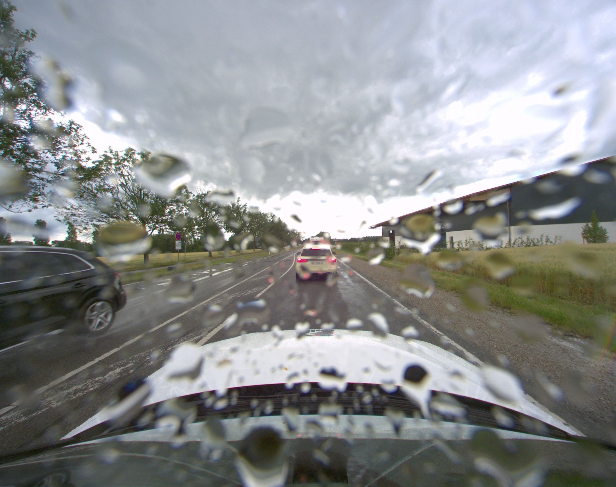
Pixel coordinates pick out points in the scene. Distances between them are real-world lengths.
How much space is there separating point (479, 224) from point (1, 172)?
45182 mm

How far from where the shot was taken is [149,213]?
22927 mm

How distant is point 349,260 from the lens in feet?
69.0

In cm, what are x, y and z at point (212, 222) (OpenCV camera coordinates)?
(-1496, -283, 3459)

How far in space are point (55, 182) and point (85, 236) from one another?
8.16 meters

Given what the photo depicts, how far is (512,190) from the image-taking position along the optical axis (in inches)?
1105

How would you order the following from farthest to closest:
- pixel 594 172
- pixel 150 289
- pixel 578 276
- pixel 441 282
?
pixel 594 172
pixel 441 282
pixel 578 276
pixel 150 289

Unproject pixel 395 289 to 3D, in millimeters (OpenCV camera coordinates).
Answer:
(2805, 1565, 7772)

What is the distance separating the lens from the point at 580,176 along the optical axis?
1099 inches

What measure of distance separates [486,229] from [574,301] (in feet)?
105

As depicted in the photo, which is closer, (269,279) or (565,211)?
(269,279)

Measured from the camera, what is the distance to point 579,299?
6363 mm

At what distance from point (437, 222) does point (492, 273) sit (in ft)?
135

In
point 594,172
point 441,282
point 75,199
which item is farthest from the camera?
point 594,172

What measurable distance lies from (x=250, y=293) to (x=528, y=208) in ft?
116

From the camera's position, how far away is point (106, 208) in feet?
69.3

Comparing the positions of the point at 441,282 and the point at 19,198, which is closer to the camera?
the point at 441,282

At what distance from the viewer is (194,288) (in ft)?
25.6

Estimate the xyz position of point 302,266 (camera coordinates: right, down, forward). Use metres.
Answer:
(-0.40, 0.99, 9.38)

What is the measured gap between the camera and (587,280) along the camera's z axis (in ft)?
21.2

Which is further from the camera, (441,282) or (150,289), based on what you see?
(441,282)

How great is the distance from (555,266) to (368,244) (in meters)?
27.7

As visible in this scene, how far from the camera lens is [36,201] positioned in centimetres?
1253
